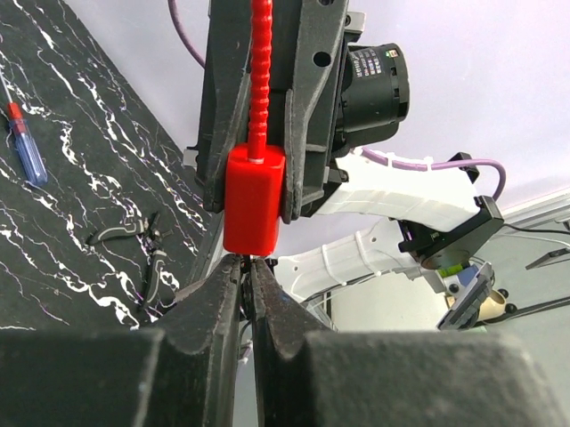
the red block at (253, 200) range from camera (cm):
12.0
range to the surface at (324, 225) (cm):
90.1
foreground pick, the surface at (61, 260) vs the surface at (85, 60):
surface at (61, 260)
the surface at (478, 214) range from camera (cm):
43.7
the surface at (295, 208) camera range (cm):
12.6
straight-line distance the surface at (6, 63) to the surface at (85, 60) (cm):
15.9
